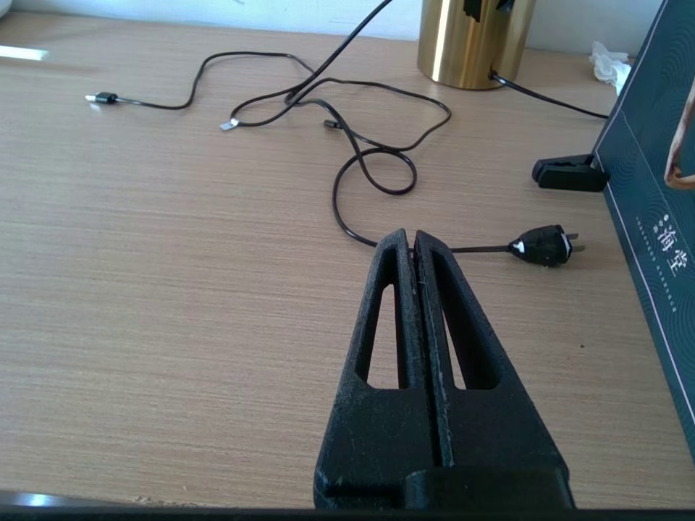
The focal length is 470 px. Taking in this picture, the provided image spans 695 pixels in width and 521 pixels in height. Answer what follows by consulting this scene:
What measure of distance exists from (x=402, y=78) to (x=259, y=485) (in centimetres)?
44.5

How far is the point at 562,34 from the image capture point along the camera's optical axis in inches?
22.70

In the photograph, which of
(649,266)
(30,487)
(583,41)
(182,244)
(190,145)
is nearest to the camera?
(30,487)

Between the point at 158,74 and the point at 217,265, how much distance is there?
0.30m

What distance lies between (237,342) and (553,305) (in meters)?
0.22

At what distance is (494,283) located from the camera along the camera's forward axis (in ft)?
1.11

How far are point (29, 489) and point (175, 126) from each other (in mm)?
330

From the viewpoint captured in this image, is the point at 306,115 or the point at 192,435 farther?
the point at 306,115

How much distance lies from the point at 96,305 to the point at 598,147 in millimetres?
429

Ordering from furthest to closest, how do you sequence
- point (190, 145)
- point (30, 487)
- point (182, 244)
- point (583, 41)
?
point (583, 41)
point (190, 145)
point (182, 244)
point (30, 487)

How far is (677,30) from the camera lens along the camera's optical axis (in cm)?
29.7

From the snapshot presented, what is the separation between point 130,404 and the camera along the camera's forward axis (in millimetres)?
284

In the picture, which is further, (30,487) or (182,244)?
(182,244)

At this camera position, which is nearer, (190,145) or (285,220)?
(285,220)

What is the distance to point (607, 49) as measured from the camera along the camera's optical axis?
0.56 m

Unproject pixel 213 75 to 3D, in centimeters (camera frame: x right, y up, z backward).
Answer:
(-14.9, 20.7, -53.1)

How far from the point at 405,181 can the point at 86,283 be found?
264 mm

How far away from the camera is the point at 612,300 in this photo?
12.92 inches

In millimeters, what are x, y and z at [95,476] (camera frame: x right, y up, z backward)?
(-137, -117, -258)

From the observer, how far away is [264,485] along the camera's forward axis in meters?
0.25

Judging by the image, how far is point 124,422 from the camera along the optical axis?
0.909ft

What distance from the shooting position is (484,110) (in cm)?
48.5

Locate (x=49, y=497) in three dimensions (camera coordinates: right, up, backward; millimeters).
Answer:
(-156, -125, -251)
